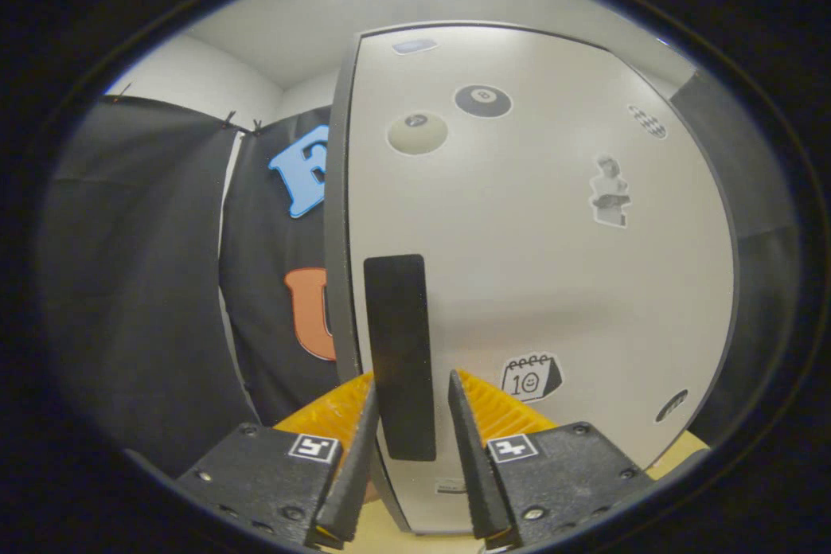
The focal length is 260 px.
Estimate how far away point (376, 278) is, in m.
0.122
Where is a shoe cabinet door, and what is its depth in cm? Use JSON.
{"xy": [532, 283], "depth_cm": 15.0}
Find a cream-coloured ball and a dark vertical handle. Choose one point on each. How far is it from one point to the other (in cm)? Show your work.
Cream-coloured ball: pixel (417, 132), depth ≈ 16.1 cm
Dark vertical handle: pixel (400, 355), depth ≈ 12.0 cm
Gap in the image plane ≈ 16.3 cm
Depth gap = 16.1 − 12.0 = 4.1 cm
Total distance = √(gap in the image plane² + depth gap²) = √(16.3² + 4.1²) = 16.8 cm
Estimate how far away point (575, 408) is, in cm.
13.8
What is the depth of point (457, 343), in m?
0.157
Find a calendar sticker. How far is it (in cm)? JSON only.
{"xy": [530, 376], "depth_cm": 14.7}
